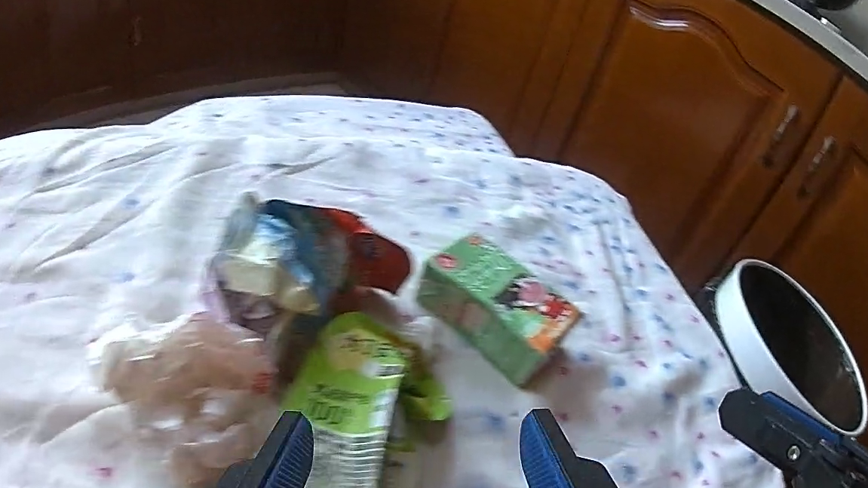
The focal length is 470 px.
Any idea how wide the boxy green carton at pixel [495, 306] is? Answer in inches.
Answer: 2.2 inches.
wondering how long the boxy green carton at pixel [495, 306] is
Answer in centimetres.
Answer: 8.4 centimetres.
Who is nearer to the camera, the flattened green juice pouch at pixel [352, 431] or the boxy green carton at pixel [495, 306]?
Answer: The flattened green juice pouch.
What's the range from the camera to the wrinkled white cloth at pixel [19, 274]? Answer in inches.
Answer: 8.6 inches.
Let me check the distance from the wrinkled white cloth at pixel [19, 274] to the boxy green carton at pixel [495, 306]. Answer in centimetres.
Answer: 29.5 centimetres.
